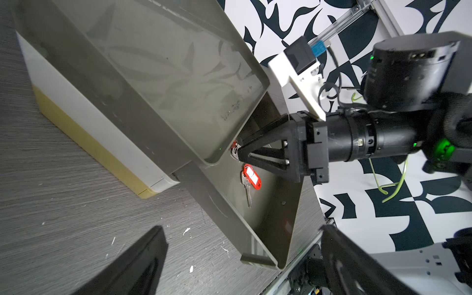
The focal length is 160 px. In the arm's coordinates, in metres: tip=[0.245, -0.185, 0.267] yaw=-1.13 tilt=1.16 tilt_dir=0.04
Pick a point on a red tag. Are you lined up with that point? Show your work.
Red tag: pixel (249, 173)
Going straight down, the gripper lands at: (134, 242)
Error right in the image ≈ 0.109 m
Error up in the image ≈ 0.090 m
Image right, in the arm's axes = (cos(yaw), sin(yaw)) = (cos(-1.13), sin(-1.13)) = (0.427, -0.904)
Image up, in the arm's axes = (-sin(yaw), cos(yaw)) = (0.904, 0.427)
Move = error right × image right + error up × image up = 0.109 × (0.427, -0.904) + 0.090 × (0.904, 0.427) = (0.128, -0.060) m
Goal = tip + move = (0.245, -0.185) + (0.128, -0.060) = (0.373, -0.245) m
Distance to move = √(0.128² + (-0.060)²) = 0.141 m
Lined up (within 0.02 m)? 0.141 ≥ 0.02, so no
